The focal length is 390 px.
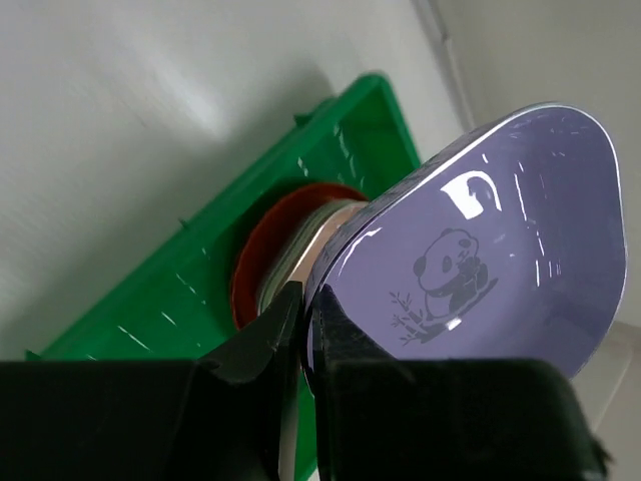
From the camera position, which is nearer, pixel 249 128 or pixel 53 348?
pixel 53 348

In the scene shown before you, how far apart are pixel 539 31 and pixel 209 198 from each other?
13.30 inches

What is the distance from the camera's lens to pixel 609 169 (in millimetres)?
170

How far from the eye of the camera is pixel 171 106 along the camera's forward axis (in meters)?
0.274

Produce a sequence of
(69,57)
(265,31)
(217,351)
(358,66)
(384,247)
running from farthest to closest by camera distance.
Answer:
(358,66)
(265,31)
(69,57)
(384,247)
(217,351)

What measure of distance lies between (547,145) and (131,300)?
24.8 cm

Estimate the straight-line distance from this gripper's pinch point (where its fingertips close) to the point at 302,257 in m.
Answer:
0.152

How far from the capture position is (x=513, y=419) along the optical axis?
3.1 cm

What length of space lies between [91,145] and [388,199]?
207 mm

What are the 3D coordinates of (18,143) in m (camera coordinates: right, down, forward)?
(-0.179, -0.060, 0.228)

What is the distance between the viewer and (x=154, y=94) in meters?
0.266

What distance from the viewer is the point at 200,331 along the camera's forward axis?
322mm

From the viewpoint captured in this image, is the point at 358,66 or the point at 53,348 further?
the point at 358,66

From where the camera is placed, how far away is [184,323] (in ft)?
1.022

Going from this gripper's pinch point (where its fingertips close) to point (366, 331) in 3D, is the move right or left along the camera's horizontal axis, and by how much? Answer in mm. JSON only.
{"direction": "right", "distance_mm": 26}

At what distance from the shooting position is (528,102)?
0.428m

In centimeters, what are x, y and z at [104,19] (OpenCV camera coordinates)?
(-13.5, -14.0, 24.0)

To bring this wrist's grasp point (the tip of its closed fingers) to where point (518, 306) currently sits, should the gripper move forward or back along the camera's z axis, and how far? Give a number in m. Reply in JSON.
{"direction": "forward", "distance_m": 0.049}

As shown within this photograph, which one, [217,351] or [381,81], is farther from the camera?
[381,81]

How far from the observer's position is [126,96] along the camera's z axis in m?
0.256

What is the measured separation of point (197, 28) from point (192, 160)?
9.2 centimetres

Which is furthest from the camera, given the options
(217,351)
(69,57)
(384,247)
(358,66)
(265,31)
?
(358,66)

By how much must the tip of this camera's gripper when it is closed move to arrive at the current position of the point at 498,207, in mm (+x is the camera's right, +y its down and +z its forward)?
(86, -34, 29)

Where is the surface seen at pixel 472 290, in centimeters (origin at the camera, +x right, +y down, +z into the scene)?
(7.2, 2.1, 19.0)

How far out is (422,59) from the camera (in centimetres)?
41.5

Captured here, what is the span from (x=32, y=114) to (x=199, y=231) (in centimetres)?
11.7

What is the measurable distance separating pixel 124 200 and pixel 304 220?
13.5 centimetres
